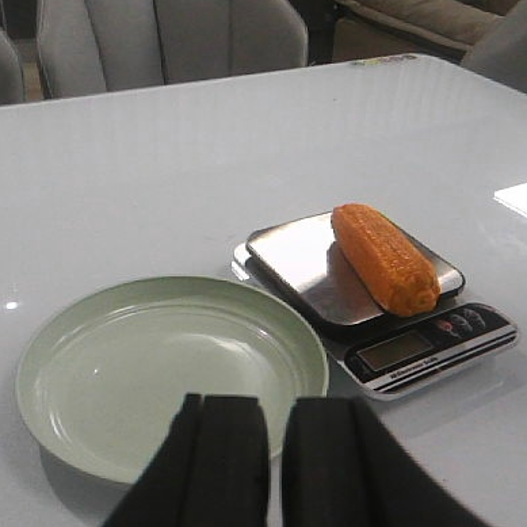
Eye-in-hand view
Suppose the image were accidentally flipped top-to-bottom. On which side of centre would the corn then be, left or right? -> right
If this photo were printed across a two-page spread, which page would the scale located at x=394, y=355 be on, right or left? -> right
